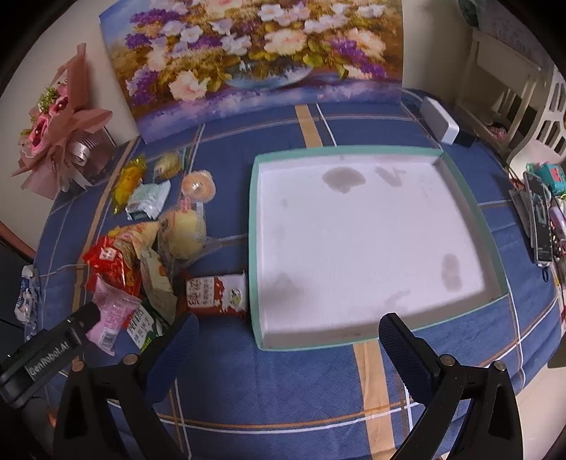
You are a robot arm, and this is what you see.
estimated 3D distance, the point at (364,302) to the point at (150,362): 189 millimeters.
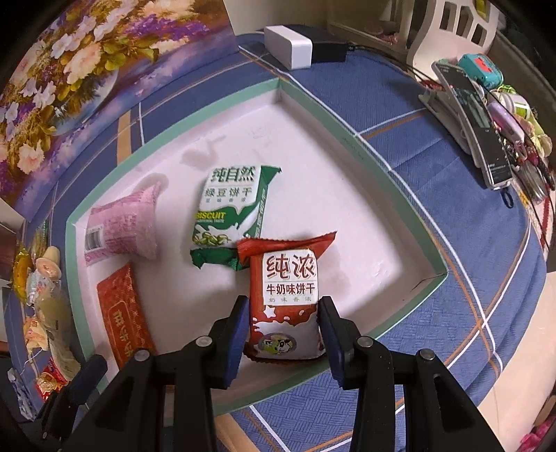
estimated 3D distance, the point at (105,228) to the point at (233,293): 121 millimeters.
